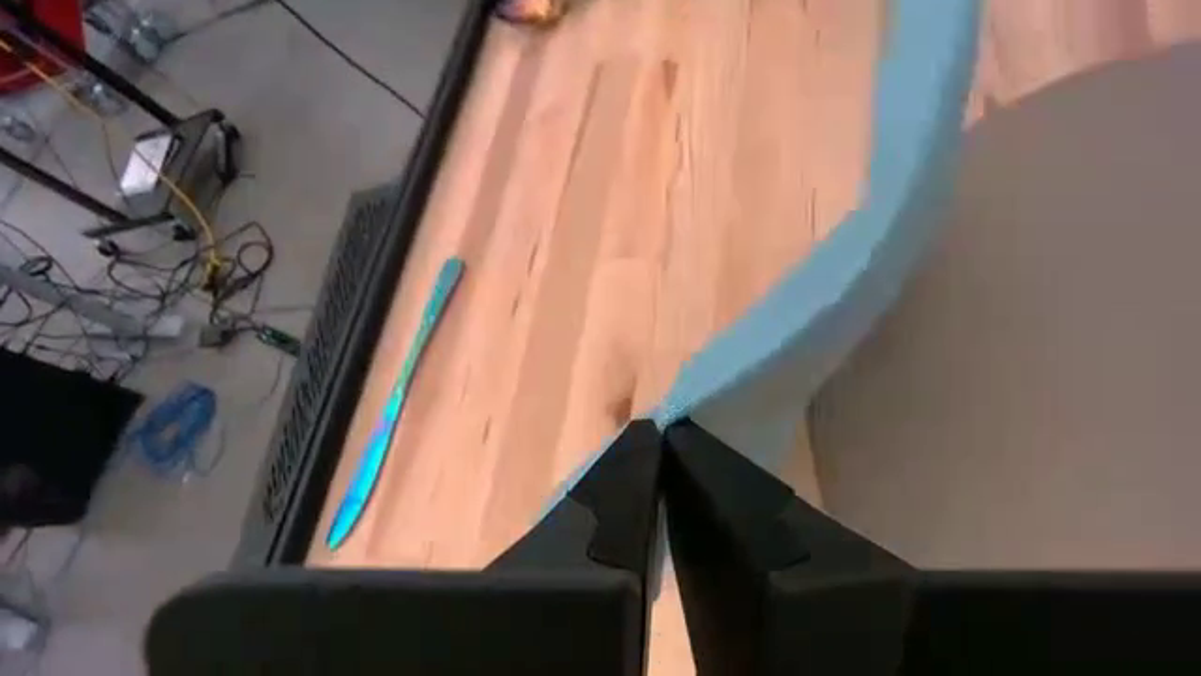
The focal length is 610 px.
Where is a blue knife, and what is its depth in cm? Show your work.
Position in the image: (351, 507)
Edges: (334, 548), (458, 260)
Size in the image = √((458 − 334)² + (548 − 260)²) = 314 px
True size ≈ 22.5 cm
Depth = focal length × true size / size in the image = 610 × 22.5 / 314 = 43.7 cm
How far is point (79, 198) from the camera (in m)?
2.51
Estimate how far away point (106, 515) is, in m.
1.94
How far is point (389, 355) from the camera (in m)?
0.47
